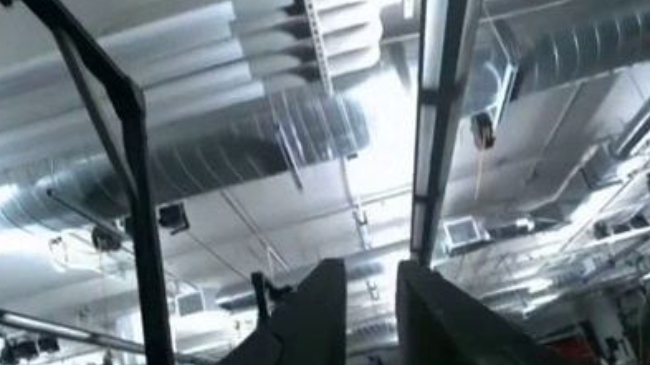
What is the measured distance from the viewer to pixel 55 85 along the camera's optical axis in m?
1.803

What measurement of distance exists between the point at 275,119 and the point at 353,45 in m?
0.426

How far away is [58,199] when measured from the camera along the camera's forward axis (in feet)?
7.224

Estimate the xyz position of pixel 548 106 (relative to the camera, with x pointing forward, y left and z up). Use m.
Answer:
(2.628, -1.081, 0.366)

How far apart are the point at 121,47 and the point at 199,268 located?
171.2cm

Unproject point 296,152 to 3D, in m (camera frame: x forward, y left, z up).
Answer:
(2.246, 0.117, 0.121)

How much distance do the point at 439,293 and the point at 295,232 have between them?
9.772 feet

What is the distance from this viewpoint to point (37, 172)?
2.127 m

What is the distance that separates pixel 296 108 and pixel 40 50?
0.888 meters

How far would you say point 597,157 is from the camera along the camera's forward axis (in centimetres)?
311.1

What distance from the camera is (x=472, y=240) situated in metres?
3.613

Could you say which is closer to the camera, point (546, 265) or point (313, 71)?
point (313, 71)

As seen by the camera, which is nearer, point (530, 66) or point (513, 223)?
point (530, 66)

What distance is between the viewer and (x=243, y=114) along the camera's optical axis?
2059mm

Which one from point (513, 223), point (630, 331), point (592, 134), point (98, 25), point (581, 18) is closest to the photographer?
point (98, 25)

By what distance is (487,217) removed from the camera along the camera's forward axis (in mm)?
3487

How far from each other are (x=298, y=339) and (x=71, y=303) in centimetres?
358.6

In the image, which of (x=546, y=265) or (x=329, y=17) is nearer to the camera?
(x=329, y=17)

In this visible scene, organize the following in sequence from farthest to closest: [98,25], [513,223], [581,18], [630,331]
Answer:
[630,331], [513,223], [581,18], [98,25]

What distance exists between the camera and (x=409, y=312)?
0.093 m

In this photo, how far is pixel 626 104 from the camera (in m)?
2.785

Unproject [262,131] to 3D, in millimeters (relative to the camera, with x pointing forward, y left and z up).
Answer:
(2132, 247, 200)

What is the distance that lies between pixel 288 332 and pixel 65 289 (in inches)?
135.02
